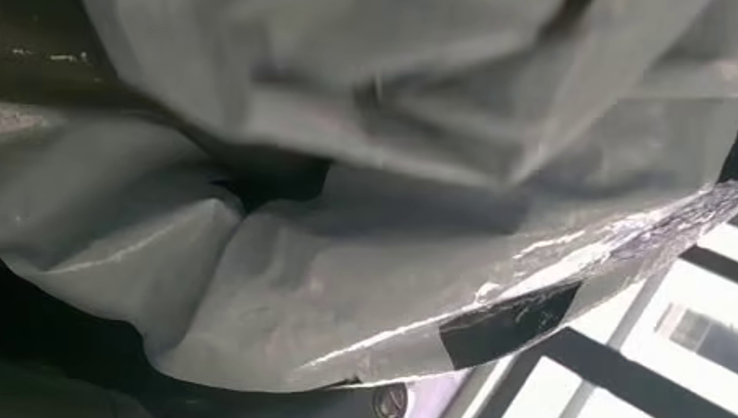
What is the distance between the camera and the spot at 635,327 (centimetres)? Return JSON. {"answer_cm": 253.6}
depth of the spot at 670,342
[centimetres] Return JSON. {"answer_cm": 246.5}
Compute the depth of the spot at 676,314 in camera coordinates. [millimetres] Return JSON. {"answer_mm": 2502}
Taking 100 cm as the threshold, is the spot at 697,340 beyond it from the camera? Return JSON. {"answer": true}
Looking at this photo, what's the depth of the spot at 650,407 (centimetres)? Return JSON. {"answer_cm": 237.7}
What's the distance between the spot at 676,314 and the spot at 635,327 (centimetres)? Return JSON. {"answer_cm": 14.4}
